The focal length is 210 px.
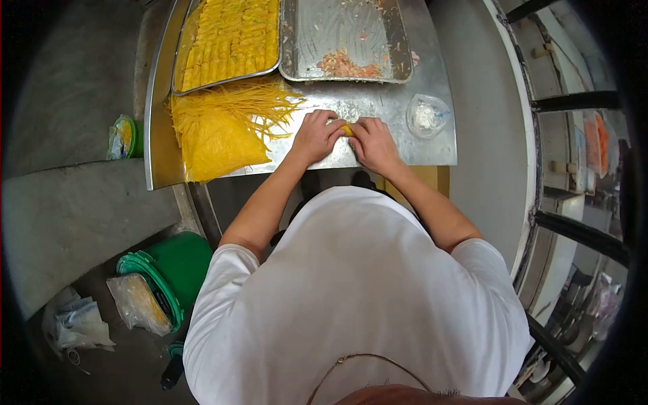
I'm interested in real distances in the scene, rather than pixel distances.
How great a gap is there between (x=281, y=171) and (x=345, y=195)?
15.7cm

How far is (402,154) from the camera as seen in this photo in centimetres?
53.5

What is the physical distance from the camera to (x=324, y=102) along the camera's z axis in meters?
0.50

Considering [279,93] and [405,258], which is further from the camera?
[279,93]

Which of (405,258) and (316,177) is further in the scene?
(316,177)

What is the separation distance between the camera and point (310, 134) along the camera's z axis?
0.46 metres

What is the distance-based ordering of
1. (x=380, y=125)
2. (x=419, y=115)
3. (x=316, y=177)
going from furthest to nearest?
(x=316, y=177)
(x=419, y=115)
(x=380, y=125)

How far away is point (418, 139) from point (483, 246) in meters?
0.35

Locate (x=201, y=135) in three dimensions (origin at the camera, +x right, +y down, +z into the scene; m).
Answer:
(-0.328, -0.184, 0.490)

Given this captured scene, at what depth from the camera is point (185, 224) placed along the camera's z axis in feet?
3.74

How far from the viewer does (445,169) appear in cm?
120.6

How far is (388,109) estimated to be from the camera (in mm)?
509

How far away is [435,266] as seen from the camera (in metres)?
0.21

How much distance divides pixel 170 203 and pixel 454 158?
1.44m

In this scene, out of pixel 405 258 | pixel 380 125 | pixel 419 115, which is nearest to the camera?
pixel 405 258

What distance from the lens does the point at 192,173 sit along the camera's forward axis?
1.736 feet

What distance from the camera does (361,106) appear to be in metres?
0.51

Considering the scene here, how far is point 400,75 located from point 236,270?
0.57 meters

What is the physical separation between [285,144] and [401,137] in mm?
316

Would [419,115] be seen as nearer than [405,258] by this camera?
No

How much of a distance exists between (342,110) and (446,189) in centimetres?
109.4

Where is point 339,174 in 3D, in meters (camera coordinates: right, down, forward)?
(0.137, -0.190, 1.479)

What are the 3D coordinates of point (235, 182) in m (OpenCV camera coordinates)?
(-0.674, -0.154, 1.568)
